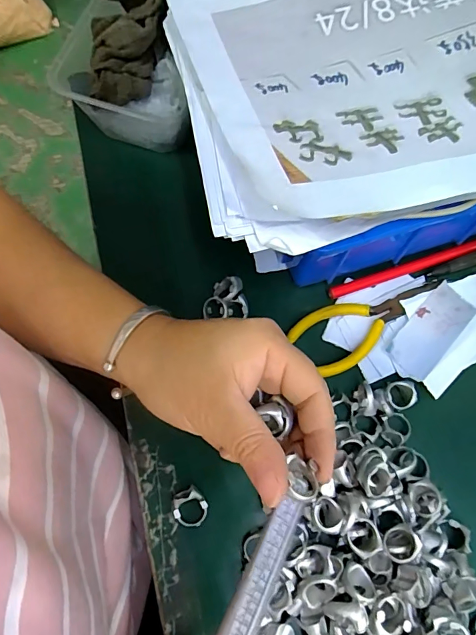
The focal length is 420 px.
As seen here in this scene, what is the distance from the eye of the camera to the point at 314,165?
0.736 ft

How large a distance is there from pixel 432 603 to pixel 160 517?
0.171m

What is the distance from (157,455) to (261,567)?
0.391 feet

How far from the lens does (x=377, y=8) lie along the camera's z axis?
0.270 meters

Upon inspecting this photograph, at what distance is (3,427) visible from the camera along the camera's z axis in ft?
0.583

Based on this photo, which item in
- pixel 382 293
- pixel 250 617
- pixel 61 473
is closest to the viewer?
pixel 250 617

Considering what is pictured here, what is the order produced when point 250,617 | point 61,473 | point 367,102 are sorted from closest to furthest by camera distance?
1. point 250,617
2. point 61,473
3. point 367,102

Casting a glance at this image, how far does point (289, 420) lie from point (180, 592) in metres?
0.142

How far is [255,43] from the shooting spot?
0.848 feet

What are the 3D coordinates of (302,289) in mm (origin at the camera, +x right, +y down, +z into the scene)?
(50, -21, 323)

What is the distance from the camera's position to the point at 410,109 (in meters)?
0.248

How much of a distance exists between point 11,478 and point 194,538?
13.8cm

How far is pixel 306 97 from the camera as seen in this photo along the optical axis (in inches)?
9.69

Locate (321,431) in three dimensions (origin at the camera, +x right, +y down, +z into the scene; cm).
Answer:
(3.9, 5.4, 19.9)

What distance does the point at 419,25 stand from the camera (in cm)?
26.6

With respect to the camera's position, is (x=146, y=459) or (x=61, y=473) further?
(x=146, y=459)

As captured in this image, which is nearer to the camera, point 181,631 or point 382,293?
point 181,631

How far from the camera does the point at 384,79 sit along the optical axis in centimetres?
25.5

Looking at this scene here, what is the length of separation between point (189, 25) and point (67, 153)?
1.150 metres

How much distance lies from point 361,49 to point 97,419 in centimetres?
28.2

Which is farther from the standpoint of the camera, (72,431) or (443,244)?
(443,244)

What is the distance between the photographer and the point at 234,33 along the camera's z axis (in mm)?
264

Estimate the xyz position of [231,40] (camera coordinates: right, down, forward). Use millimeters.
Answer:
(-4, -173, 262)
